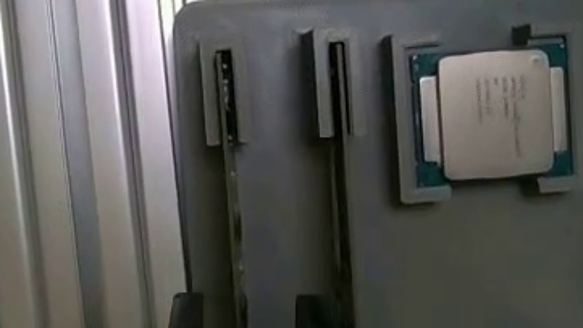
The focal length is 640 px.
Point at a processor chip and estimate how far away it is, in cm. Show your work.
Location: (496, 112)
Endpoints: (491, 52), (498, 177)
Span in pixels = sqrt((498 - 491)^2 + (177 - 52)^2) = 125 px
Actual span: about 4.2 cm
Depth = focal length * actual span / span in pixels = 640 * 4.2 / 125 = 21.5 cm
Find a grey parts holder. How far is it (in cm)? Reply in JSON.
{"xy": [507, 273], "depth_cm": 22.7}
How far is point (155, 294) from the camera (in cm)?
23.6
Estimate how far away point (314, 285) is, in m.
0.228
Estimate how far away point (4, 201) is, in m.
0.236
